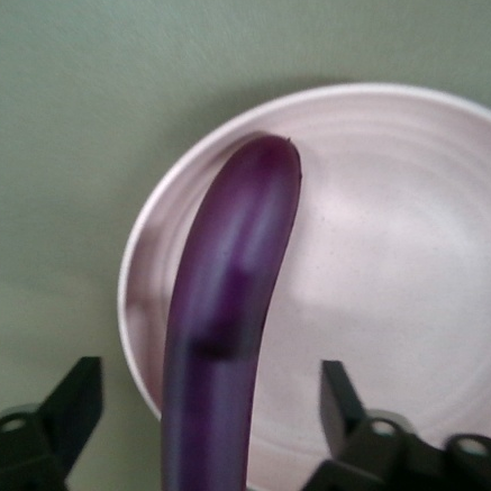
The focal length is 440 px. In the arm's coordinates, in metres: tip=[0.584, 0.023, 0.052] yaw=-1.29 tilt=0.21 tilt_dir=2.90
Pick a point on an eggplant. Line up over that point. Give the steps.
Eggplant: at (236, 244)
Where the gripper would land: (211, 390)
Error right in the image ~ 0.010 m
Error up in the image ~ 0.056 m
Image right, in the arm's axes = (cos(yaw), sin(yaw)) = (cos(-1.29), sin(-1.29)) = (0.277, -0.961)
Image up, in the arm's axes = (-sin(yaw), cos(yaw)) = (0.961, 0.277)
Move = error right * image right + error up * image up = 0.010 * (0.277, -0.961) + 0.056 * (0.961, 0.277) = (0.057, 0.006) m
Target = tip + move = (0.584, 0.023) + (0.057, 0.006) = (0.641, 0.029) m
Distance to move = sqrt(0.057**2 + 0.006**2) = 0.057 m
Lined up to begin with (within 0.02 m)? 0.057 >= 0.02, so no
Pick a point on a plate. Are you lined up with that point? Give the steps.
Plate: at (438, 272)
Where the gripper would land: (211, 390)
Error right in the image ~ 0.093 m
Error up in the image ~ 0.031 m
Image right, in the arm's axes = (cos(yaw), sin(yaw)) = (cos(-1.29), sin(-1.29)) = (0.277, -0.961)
Image up, in the arm's axes = (-sin(yaw), cos(yaw)) = (0.961, 0.277)
Move = error right * image right + error up * image up = 0.093 * (0.277, -0.961) + 0.031 * (0.961, 0.277) = (0.056, -0.081) m
Target = tip + move = (0.584, 0.023) + (0.056, -0.081) = (0.640, -0.058) m
Distance to move = sqrt(0.056**2 + (-0.081)**2) = 0.098 m
Lined up (within 0.02 m)? 0.098 >= 0.02, so no
